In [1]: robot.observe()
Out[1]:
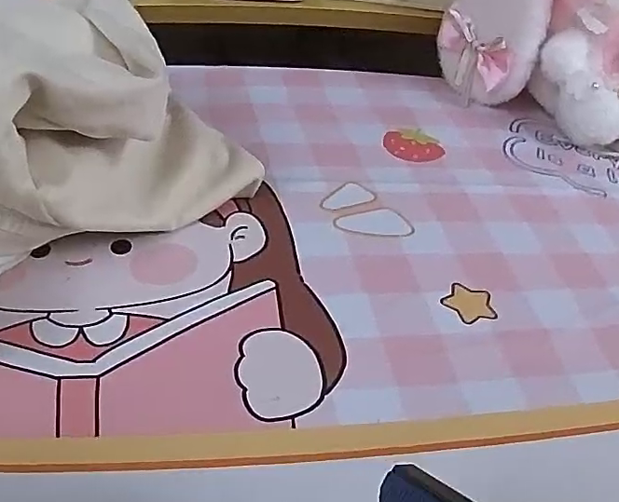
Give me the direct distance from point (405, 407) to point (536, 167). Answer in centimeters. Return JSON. {"value_cm": 22.2}
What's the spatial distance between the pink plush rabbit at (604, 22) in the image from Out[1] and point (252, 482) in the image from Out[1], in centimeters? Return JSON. {"value_cm": 36.8}
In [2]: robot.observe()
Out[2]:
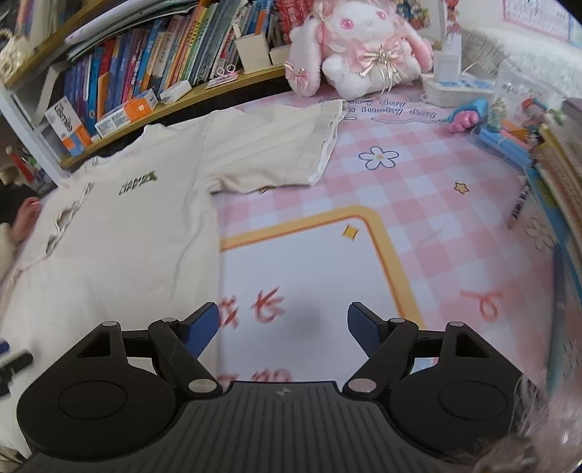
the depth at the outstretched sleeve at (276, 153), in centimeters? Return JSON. {"value_cm": 31.0}
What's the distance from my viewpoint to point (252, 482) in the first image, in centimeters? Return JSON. {"value_cm": 21.3}
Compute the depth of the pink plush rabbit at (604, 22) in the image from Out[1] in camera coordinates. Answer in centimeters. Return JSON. {"value_cm": 41.3}
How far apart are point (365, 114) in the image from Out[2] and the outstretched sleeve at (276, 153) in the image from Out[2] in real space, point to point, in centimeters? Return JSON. {"value_cm": 13.8}
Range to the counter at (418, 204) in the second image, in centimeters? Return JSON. {"value_cm": 22.0}
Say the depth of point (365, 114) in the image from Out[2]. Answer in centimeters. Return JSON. {"value_cm": 32.7}
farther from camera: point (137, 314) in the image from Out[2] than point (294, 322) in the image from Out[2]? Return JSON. {"value": true}
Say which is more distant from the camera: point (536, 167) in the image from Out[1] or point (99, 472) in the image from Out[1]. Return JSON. {"value": "point (536, 167) in the image from Out[1]"}
